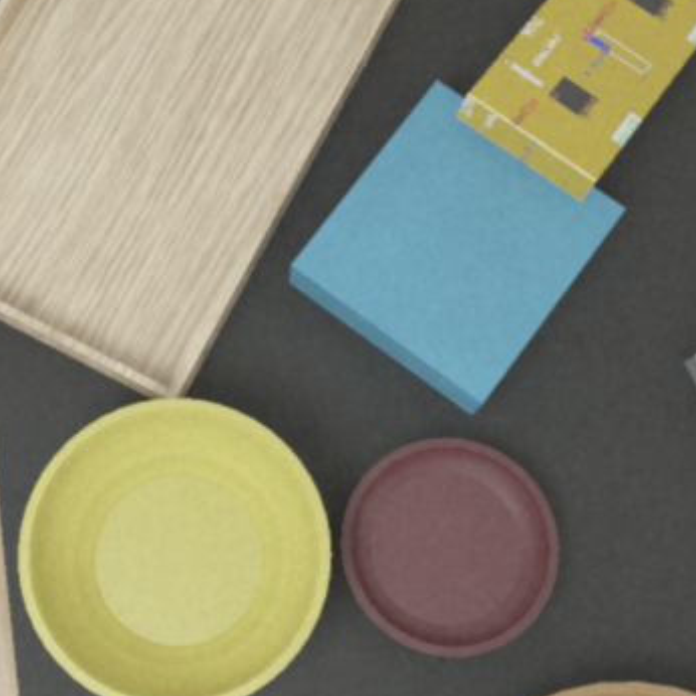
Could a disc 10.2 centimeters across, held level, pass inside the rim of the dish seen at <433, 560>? No
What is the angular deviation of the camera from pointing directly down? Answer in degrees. Approx. 14°
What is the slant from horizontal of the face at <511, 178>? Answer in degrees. Approx. 0°
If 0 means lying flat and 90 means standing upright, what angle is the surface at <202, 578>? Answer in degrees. Approx. 0°
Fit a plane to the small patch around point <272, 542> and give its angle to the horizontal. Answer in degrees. Approx. 46°
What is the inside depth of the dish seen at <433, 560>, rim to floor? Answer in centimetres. Approx. 0.8 centimeters
